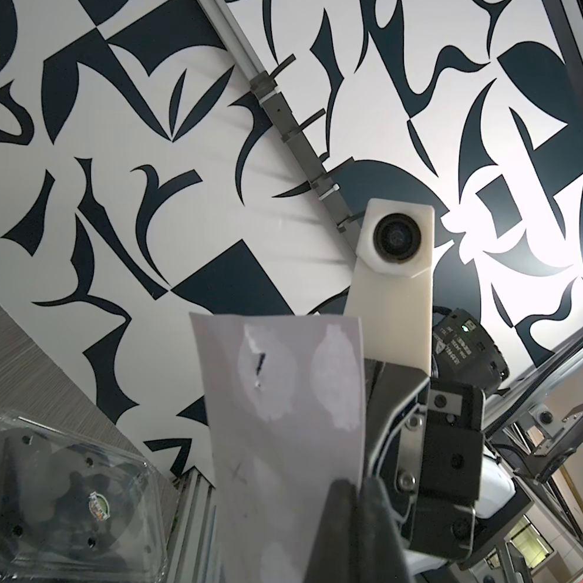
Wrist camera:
<question>Estimate how much forward motion is left before the fingertips draw level with the small round label. Give it in cm. A rough figure will do. Number only.</question>
<answer>17</answer>
<question>what's the side-to-side gap from the fingers to the small round label
Give it in cm. A rough figure will do. Number only. Use signs: + is right.</question>
<answer>-23</answer>
<question>Seen from my wrist camera, is the small round label above or below my line, and how far? Give it in cm. A rough figure will do. Number only. Positive means down.</question>
<answer>24</answer>
